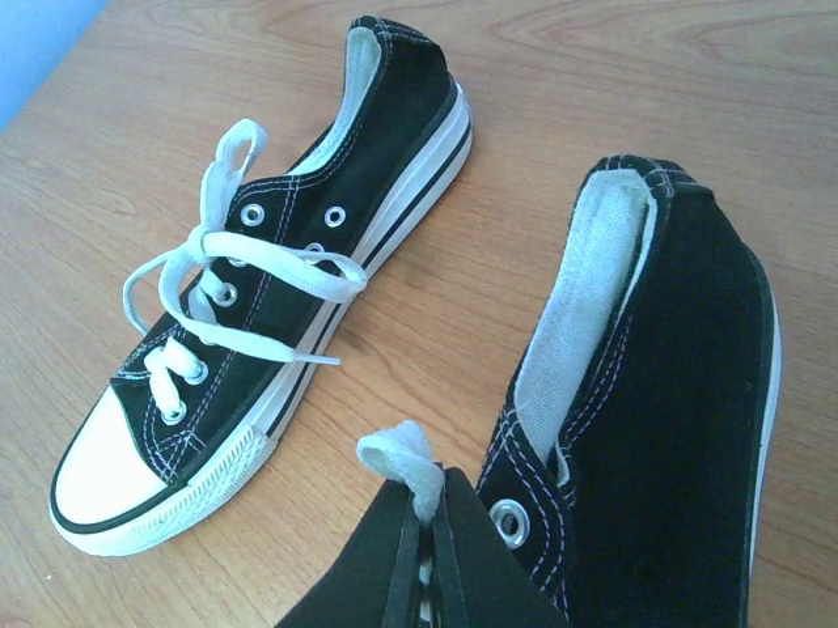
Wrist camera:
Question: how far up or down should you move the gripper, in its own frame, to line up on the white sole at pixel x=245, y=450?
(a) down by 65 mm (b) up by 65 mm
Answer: (a) down by 65 mm

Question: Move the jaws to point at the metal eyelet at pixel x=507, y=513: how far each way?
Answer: right by 17 mm, down by 13 mm

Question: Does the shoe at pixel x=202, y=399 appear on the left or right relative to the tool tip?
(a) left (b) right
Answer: (a) left

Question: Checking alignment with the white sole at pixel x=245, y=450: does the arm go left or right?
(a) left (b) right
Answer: (a) left

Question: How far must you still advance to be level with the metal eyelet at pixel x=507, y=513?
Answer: 8 mm

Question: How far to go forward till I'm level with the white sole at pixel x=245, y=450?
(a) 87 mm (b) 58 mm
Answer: (a) 87 mm

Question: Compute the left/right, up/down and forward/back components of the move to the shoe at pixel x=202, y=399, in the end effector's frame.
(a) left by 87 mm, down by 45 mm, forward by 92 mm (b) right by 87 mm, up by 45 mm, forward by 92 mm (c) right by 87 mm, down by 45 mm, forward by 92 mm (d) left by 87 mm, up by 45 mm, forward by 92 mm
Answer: (a) left by 87 mm, down by 45 mm, forward by 92 mm

